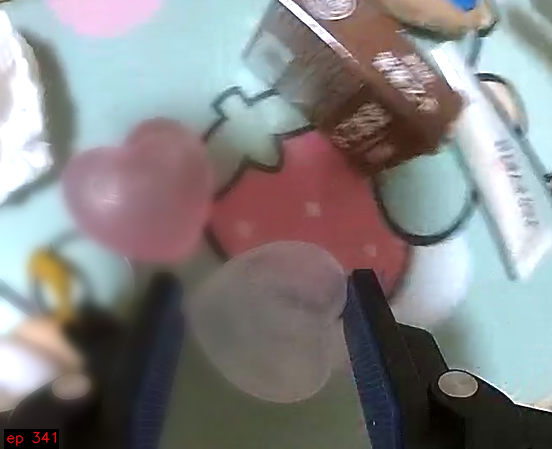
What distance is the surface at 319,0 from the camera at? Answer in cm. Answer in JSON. {"answer_cm": 12.5}
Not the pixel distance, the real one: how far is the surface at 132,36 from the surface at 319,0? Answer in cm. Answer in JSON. {"answer_cm": 6.1}
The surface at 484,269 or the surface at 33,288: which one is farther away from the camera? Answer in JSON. {"answer": "surface at 484,269"}
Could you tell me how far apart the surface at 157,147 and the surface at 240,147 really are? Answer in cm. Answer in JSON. {"answer_cm": 2.9}
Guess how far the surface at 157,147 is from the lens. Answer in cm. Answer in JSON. {"answer_cm": 13.4}
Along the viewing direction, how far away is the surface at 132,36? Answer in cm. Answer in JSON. {"answer_cm": 14.9}
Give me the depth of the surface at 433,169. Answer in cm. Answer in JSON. {"answer_cm": 17.5}
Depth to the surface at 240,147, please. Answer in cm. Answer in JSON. {"answer_cm": 15.4}
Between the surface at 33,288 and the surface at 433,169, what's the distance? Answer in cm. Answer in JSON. {"answer_cm": 13.2}
